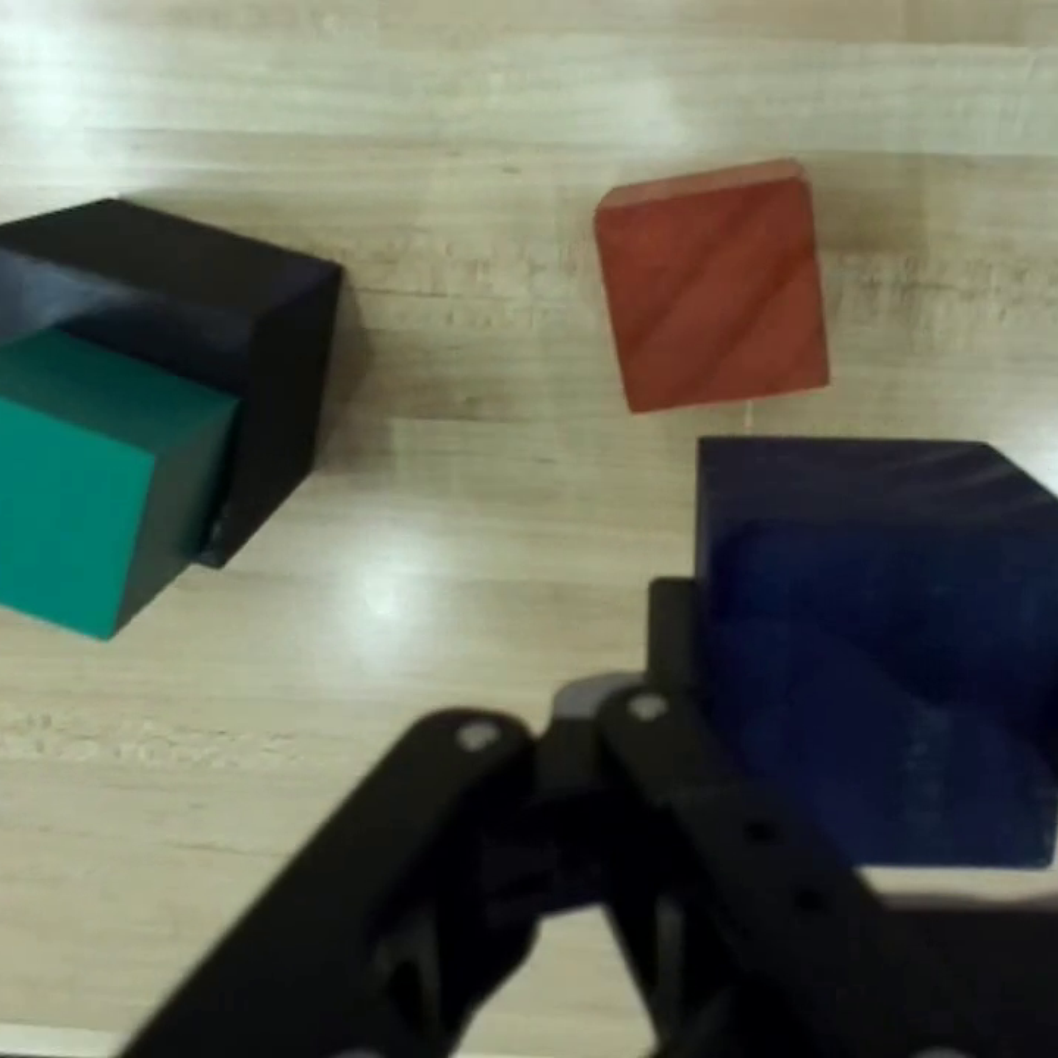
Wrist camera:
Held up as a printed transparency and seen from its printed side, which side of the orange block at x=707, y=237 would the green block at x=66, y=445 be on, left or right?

Left

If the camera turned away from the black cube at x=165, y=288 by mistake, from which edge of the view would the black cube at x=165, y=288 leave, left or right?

Left

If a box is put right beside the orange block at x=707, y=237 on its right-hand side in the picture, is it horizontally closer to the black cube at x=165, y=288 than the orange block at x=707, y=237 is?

No

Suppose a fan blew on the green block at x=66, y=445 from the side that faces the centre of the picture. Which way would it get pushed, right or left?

Left

